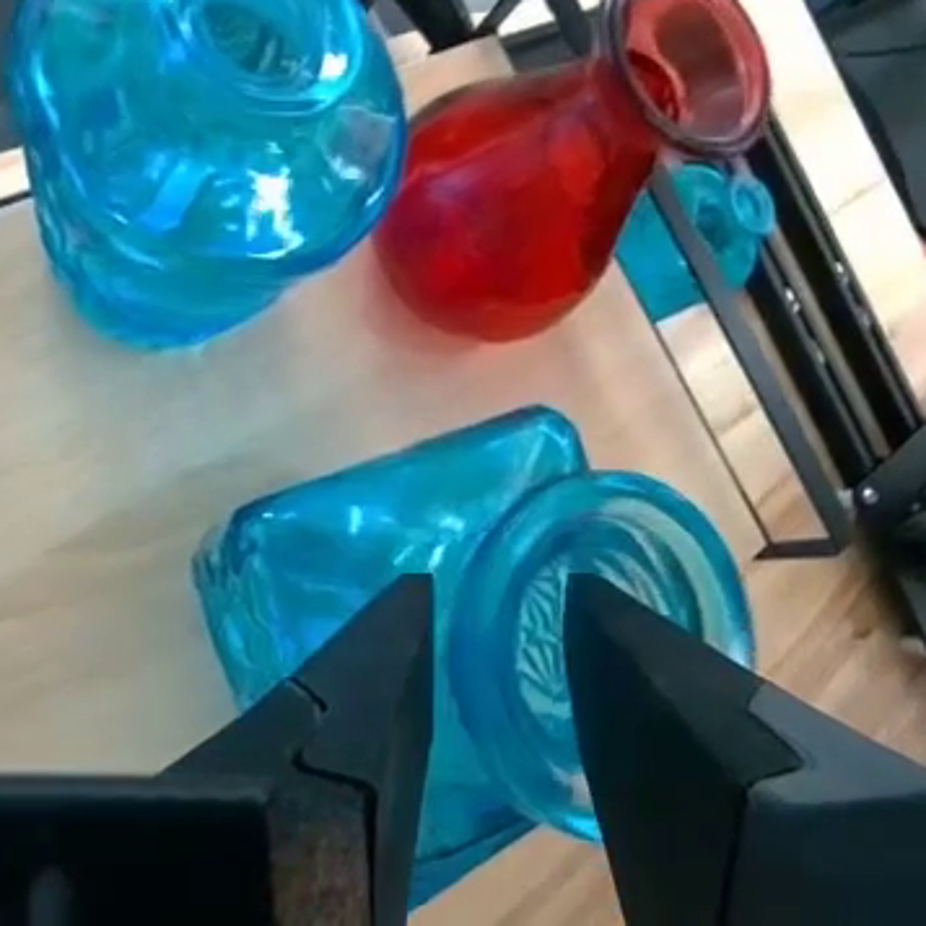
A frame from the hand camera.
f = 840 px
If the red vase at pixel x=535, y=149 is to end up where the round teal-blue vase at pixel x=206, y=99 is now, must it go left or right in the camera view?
left
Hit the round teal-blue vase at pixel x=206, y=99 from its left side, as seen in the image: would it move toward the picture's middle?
yes
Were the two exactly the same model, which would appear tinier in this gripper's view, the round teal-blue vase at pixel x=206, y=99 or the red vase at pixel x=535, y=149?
the red vase
